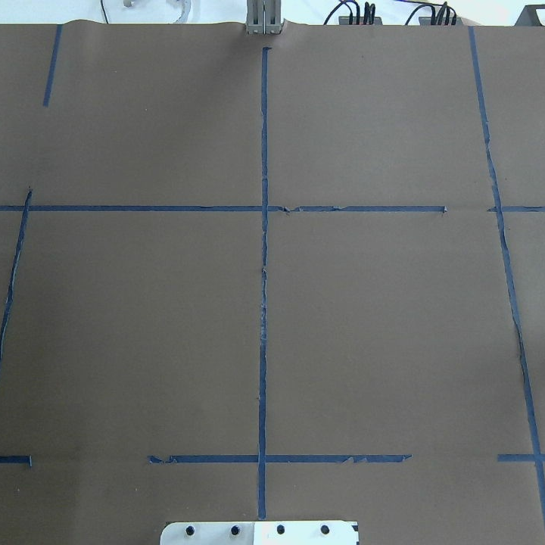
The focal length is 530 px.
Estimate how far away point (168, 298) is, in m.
0.840
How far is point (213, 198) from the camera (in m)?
0.903
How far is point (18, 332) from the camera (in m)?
0.818
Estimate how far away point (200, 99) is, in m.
0.974
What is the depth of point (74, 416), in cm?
77.4
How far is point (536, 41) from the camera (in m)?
1.026
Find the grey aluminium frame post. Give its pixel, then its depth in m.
(263, 17), 0.994 m
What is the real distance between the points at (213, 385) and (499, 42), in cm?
84.7
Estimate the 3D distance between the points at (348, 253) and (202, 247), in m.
0.240
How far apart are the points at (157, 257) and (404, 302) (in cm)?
40.5
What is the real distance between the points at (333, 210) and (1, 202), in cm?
56.3
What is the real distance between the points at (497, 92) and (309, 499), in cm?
78.4
